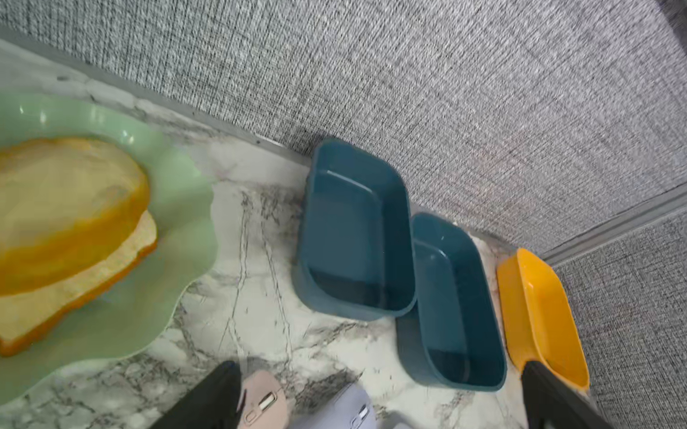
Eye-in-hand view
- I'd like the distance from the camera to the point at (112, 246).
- 26.9cm
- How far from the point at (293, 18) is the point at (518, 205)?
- 56.4cm
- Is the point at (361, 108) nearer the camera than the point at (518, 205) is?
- yes
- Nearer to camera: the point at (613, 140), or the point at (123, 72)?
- the point at (123, 72)
